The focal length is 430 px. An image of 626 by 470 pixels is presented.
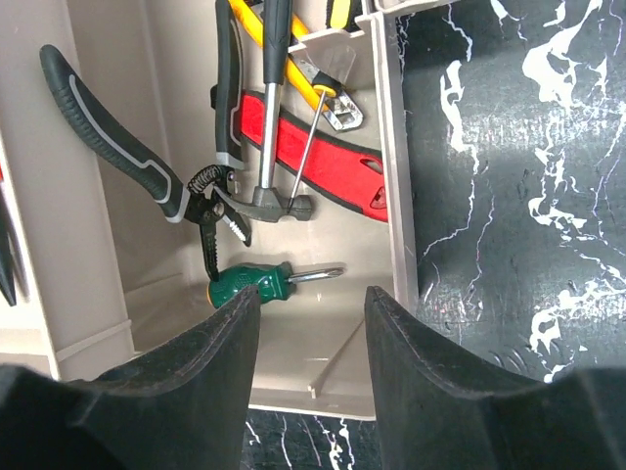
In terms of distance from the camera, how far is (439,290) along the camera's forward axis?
10.78 inches

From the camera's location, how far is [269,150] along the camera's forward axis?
0.272 meters

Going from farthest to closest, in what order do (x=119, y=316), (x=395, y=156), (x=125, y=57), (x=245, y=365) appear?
(x=125, y=57), (x=119, y=316), (x=395, y=156), (x=245, y=365)

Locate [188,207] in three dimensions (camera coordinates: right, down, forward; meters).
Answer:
(-0.076, -0.017, 0.258)

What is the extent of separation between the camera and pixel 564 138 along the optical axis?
0.233m

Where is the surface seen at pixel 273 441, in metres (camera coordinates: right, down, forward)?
(-0.033, 0.170, 0.347)

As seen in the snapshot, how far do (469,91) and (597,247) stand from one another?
0.376ft

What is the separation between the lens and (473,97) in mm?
248

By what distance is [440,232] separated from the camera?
26.8cm

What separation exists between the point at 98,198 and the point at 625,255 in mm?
279

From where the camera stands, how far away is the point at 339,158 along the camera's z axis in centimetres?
26.0

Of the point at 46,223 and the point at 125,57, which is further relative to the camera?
the point at 125,57

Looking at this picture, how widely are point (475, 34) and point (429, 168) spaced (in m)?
0.080

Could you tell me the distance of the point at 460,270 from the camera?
267mm

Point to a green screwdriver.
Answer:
(261,280)

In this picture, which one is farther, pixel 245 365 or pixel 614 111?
pixel 614 111

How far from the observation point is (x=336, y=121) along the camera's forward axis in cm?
27.0

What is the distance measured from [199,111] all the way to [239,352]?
259 millimetres
